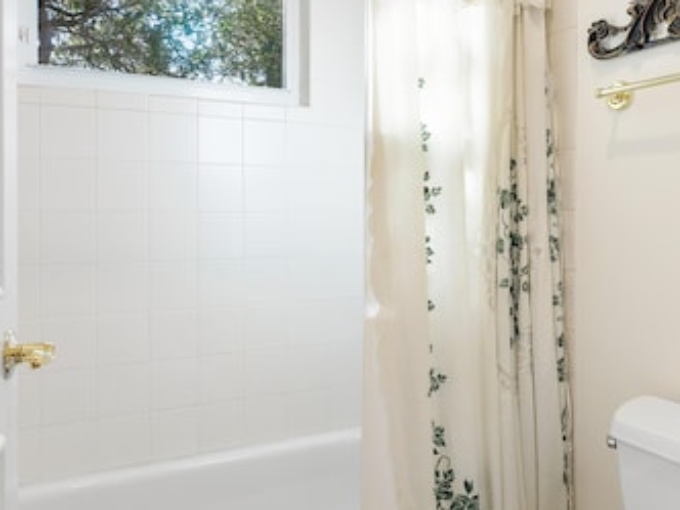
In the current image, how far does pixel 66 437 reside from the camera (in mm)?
1723

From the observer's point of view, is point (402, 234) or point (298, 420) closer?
point (402, 234)

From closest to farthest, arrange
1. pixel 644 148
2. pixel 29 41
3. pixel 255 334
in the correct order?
pixel 644 148 → pixel 29 41 → pixel 255 334

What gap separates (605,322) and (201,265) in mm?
1141

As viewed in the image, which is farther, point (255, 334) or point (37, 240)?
point (255, 334)

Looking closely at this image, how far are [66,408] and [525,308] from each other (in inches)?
50.6

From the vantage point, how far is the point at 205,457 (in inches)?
75.1

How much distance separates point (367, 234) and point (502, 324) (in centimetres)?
43

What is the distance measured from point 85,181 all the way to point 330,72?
88 cm

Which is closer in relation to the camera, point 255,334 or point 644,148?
point 644,148

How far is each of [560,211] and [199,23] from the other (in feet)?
4.09

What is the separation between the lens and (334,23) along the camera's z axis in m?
2.03

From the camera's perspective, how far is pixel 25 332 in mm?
1662

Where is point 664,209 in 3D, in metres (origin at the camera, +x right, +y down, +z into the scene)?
(0.71, -0.10, 1.38)

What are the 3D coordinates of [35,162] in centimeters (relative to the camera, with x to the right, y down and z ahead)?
(-84, -26, 163)

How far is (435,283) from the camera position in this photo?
5.03 feet

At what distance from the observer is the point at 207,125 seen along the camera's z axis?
6.04 feet

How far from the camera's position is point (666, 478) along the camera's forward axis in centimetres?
120

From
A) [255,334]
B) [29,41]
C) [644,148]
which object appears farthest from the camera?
[255,334]

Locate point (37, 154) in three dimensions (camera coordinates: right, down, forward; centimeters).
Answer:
(-84, -28, 163)

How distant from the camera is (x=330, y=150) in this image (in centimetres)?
206

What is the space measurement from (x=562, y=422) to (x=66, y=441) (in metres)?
1.35

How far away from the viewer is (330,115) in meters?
2.05
